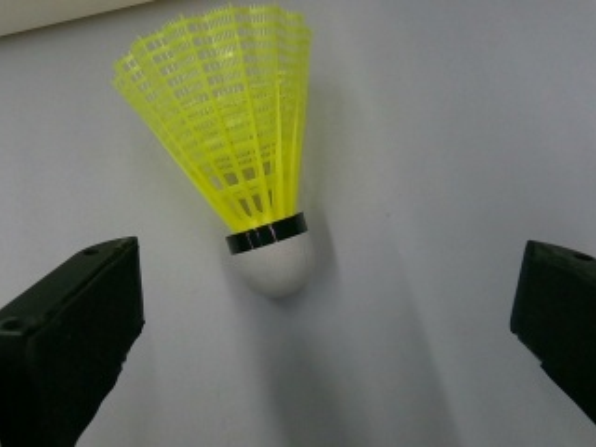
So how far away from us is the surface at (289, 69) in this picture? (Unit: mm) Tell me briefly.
The estimated depth of the surface at (289, 69) from the camera is 119mm.
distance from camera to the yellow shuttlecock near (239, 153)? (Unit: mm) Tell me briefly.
In this image, the depth of the yellow shuttlecock near (239, 153) is roughly 121mm.
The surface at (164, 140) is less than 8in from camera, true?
Yep.
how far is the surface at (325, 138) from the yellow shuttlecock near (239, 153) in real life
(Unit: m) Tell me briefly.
Going straight from the yellow shuttlecock near (239, 153) to the surface at (325, 138) covers 0.050m.
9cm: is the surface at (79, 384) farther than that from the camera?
Nope.
